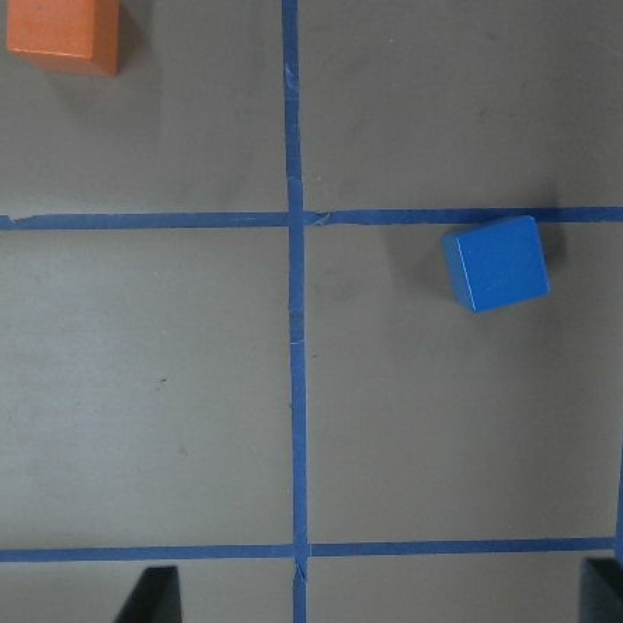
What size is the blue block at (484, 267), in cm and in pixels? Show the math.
Real size ≈ 5.7 cm
Endpoints: (451, 276), (541, 253)
Apparent size = sqrt((541 - 451)^2 + (276 - 253)^2) = 93 px
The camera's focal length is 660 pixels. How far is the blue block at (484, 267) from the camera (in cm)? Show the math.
Depth = focal length * real size / apparent size = 660 * 5.7 / 93 = 40.5 cm
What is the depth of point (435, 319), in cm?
45.7
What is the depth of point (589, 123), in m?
0.44
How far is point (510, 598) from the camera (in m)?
0.49
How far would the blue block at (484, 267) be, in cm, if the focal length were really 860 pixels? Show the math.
Depth = focal length * real size / apparent size = 860 * 5.7 / 93 = 52.7 cm
